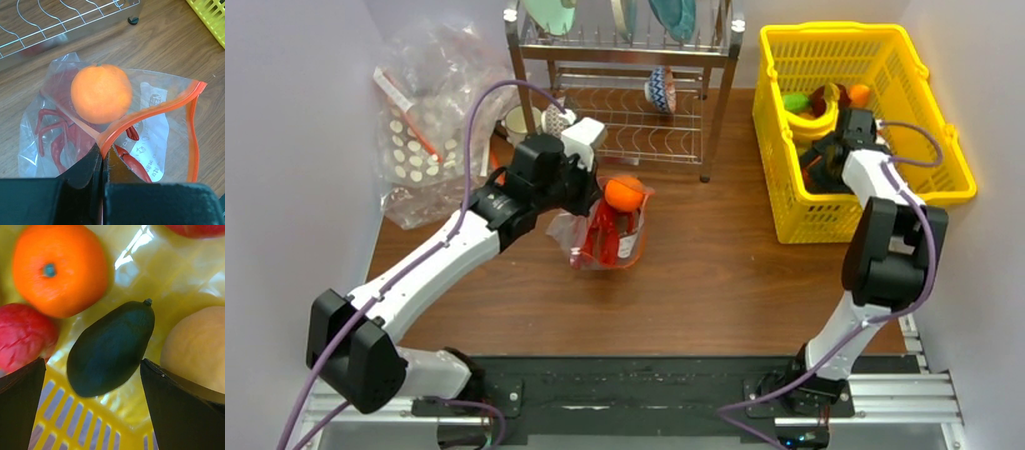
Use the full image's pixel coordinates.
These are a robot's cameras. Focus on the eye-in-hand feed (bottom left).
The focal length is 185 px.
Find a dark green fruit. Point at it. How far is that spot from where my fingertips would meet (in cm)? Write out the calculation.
Where the fingertips would meet: at (91, 362), depth ≈ 14.9 cm
Dark green fruit: at (110, 349), depth ≈ 13.5 cm
Ahead = object depth − fingertip depth = 13.5 − 14.9 = -1.4 cm
Right of the fingertips ≈ 1.4 cm
Down from the fingertips ≈ -1.1 cm
Straight-line distance = √(ahead² + right² + down²) = √((-1.4)² + 1.4² + (-1.1)²) = 2.3 cm
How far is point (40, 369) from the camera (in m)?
0.132
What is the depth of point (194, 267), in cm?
14.9
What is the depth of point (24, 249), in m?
0.123
